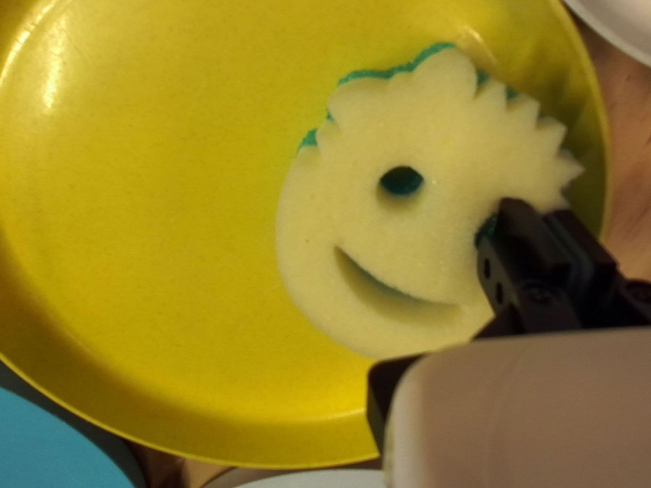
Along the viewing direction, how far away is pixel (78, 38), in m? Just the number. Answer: 0.161
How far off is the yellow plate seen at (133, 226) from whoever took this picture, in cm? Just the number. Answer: 19.8
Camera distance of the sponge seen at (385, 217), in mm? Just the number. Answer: 150
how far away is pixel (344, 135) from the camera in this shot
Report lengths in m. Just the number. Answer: 0.142
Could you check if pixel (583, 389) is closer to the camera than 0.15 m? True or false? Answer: True
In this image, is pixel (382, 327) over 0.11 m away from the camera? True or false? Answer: True
